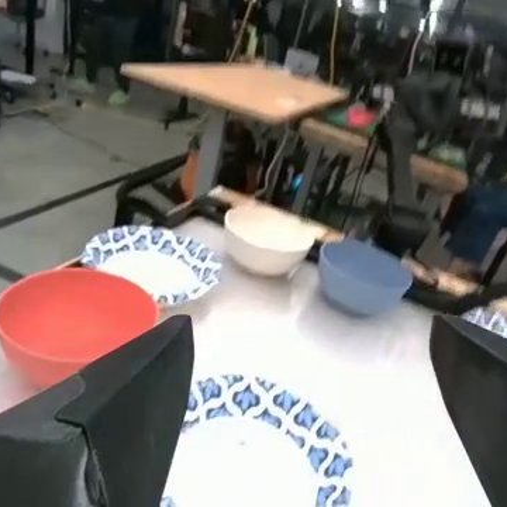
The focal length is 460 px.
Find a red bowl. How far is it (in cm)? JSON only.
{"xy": [73, 311], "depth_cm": 50.1}
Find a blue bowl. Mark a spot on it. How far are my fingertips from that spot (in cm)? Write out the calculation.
Where the fingertips would meet: pixel (312, 336), depth ≈ 11.0 cm
Blue bowl: pixel (355, 296), depth ≈ 69.2 cm
Ahead = object depth - fingertip depth = 69.2 - 11.0 = 58.2 cm
Right of the fingertips ≈ 11.9 cm
Down from the fingertips ≈ 4.1 cm
Total distance = √(ahead² + right² + down²) = √(58.2² + 11.9² + 4.1²) = 59.5 cm
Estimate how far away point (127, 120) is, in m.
4.932
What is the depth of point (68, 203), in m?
2.932
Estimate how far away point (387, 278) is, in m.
0.763
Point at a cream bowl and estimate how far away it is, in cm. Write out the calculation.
Position in the image: (261, 255)
Edge pixels: (225, 228), (305, 255)
Apparent size = √((305 - 225)² + (255 - 228)²) = 84 px
Actual size ≈ 13.8 cm
Distance from the camera = focal length × actual size / apparent size = 460 × 13.8 / 84 = 75.6 cm
